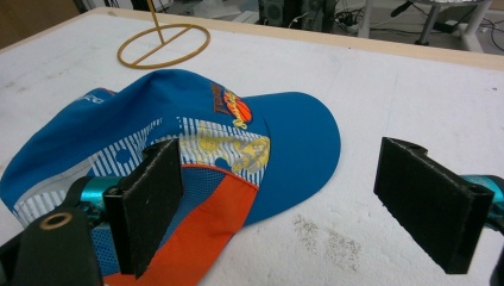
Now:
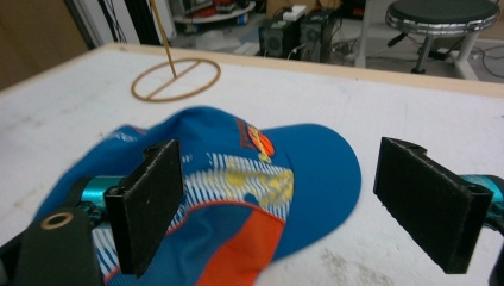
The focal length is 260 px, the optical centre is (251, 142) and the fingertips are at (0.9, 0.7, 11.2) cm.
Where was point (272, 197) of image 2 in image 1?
[246, 163]
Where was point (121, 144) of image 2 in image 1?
[90, 106]
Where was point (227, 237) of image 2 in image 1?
[198, 201]
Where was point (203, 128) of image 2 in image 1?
[175, 91]
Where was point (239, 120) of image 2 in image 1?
[215, 85]
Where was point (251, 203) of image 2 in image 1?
[223, 168]
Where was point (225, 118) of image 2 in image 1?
[199, 82]
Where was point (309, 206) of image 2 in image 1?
[285, 173]
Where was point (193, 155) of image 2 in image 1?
[163, 118]
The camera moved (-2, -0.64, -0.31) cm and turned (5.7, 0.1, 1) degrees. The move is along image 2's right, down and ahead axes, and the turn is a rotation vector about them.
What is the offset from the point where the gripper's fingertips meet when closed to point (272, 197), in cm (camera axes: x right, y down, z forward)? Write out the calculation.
In image 1: (246, 163)
Lens distortion: small
Corrected for the turn = (246, 163) rotated by (-5.7, -0.1, -1) degrees = (246, 189)
Shift in x = 246 - 272 = -26 px
Pixels from centre = 246 - 251 = -5 px
Depth = (focal length · move right - pixels from centre · move ahead) / shift = (260 · (-2) - (-5) · (-0.31)) / (-26) = (-520 - 1.55) / (-26) = -521.55 / (-26) = 20.1 cm
Right of the camera = (x - centre x) · depth / focal length = (272 - 251) · 20.1 / 260 = 1.6 cm
Down from the camera = (y - centre y) · depth / focal length = (197 - 142) · 20.1 / 260 = 4.3 cm
Offset = (right, down, depth) - fingertips = (1.6, 4.3, 20.1) - (0.9, 0.7, 11.2) = (0.7, 3.6, 8.9) cm
Would closing now pinch that exact spot? no
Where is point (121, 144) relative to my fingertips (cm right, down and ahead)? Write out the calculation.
In image 1: (90, 106)
Lens distortion: small
Corrected for the turn = (90, 106) rotated by (-5.7, -0.1, -1) degrees = (90, 135)
Shift in x = 90 - 121 = -31 px
Pixels from centre = 90 - 251 = -161 px
Depth = (focal length · move right - pixels from centre · move ahead) / shift = (260 · (-2) - (-161) · (-0.31)) / (-31) = (-520 - 49.91) / (-31) = -569.91 / (-31) = 18.4 cm
Right of the camera = (x - centre x) · depth / focal length = (121 - 251) · 18.4 / 260 = -9.2 cm
Down from the camera = (y - centre y) · depth / focal length = (144 - 142) · 18.4 / 260 = 0.1 cm
Offset = (right, down, depth) - fingertips = (-9.2, 0.1, 18.4) - (0.9, 0.7, 11.2) = (-10.1, -0.6, 7.2) cm
Would closing now pinch that exact spot? no
